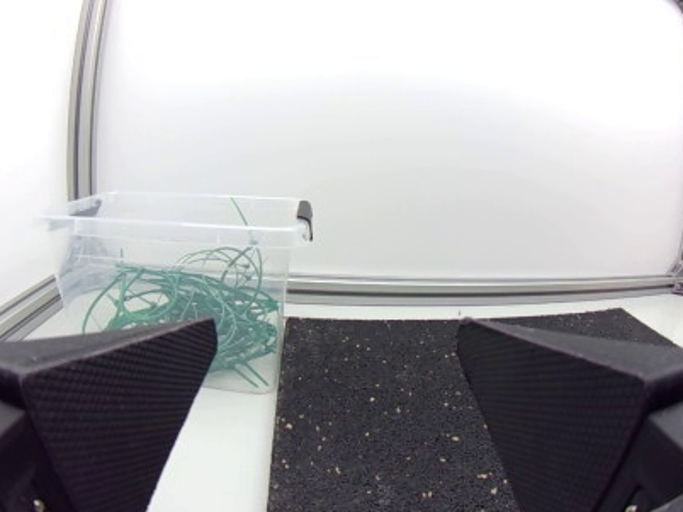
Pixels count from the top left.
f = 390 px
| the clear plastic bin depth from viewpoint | 30.9 centimeters |
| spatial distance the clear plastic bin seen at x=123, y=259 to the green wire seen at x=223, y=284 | 9.7 centimeters |
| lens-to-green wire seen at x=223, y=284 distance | 32.1 centimeters |
